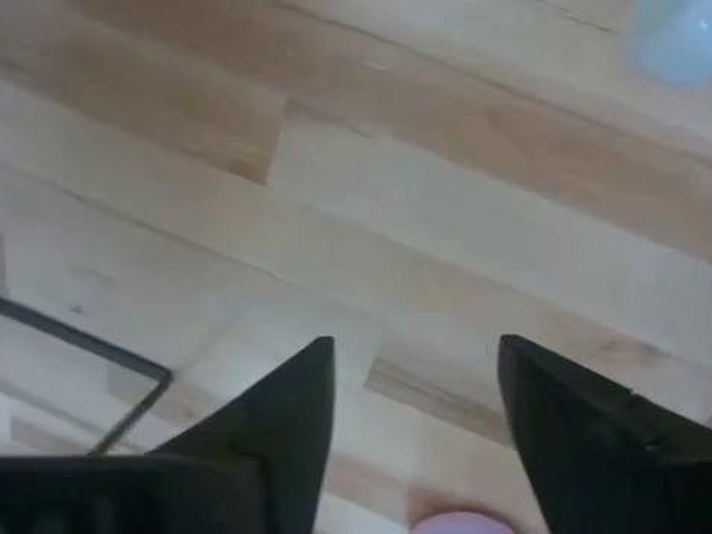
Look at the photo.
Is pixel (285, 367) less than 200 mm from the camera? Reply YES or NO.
YES
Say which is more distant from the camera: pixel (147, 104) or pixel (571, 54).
pixel (147, 104)
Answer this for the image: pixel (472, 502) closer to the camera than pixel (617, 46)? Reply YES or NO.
NO
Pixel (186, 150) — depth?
approx. 234 mm
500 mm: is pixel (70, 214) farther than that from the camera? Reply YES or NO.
NO
